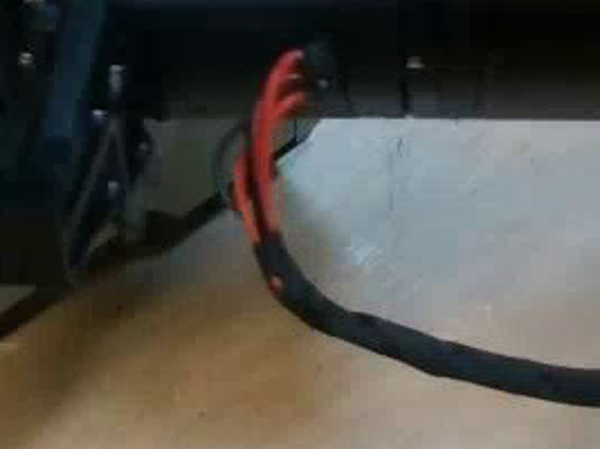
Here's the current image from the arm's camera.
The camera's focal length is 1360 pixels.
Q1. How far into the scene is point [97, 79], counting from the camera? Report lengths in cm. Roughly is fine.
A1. 24

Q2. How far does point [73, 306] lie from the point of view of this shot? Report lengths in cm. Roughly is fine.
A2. 41

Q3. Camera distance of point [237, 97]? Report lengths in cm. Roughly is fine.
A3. 26

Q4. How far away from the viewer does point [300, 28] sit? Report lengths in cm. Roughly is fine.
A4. 25

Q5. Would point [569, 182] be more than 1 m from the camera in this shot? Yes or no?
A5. no

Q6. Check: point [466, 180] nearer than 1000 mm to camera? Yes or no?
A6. yes

